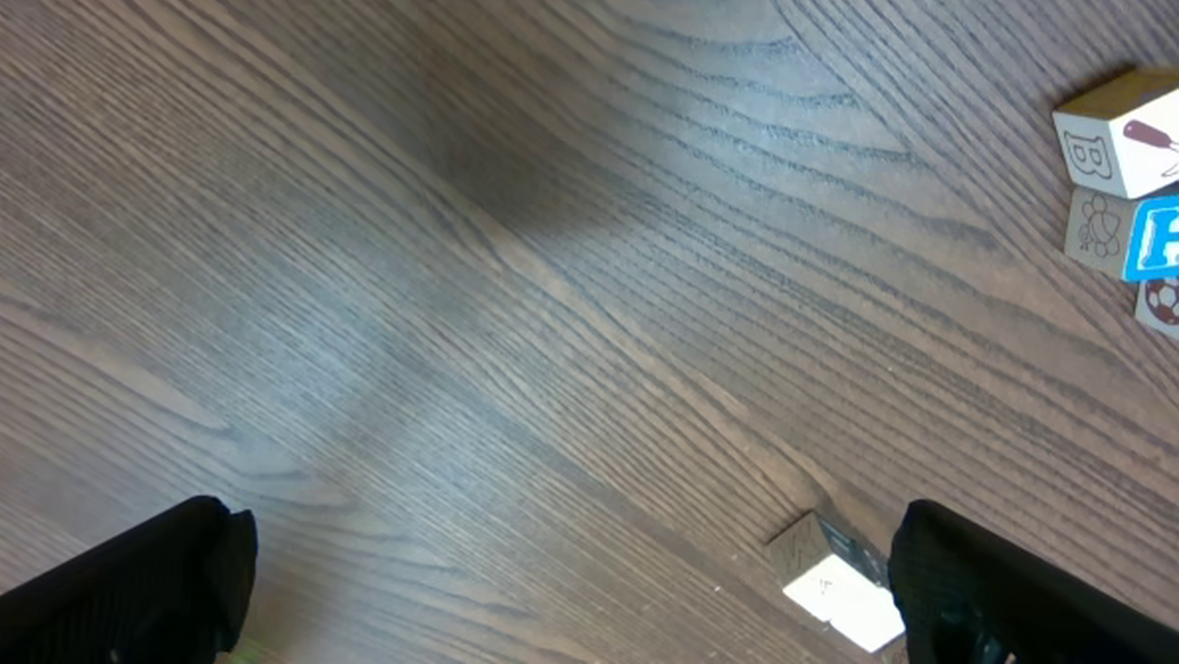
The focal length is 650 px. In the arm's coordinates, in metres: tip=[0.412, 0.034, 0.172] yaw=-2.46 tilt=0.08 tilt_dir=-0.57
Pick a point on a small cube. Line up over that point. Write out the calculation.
Small cube: at (1120, 121)
Going straight down, the gripper lands at: (557, 227)
Error right in the image ≈ 0.182 m
Error up in the image ≈ 0.047 m
Image right, in the arm's axes = (cos(yaw), sin(yaw)) = (cos(-2.46), sin(-2.46)) = (-0.777, -0.630)
Image up, in the arm's axes = (-sin(yaw), cos(yaw)) = (0.630, -0.777)
Move = error right × image right + error up × image up = 0.182 × (-0.777, -0.630) + 0.047 × (0.630, -0.777) = (-0.112, -0.151) m
New position = tip + move = (0.412, 0.034) + (-0.112, -0.151) = (0.300, -0.117) m
Length of the move = √((-0.112)² + (-0.151)²) = 0.188 m
Lined up before the move (within 0.02 m)? 0.188 ≥ 0.02, so no
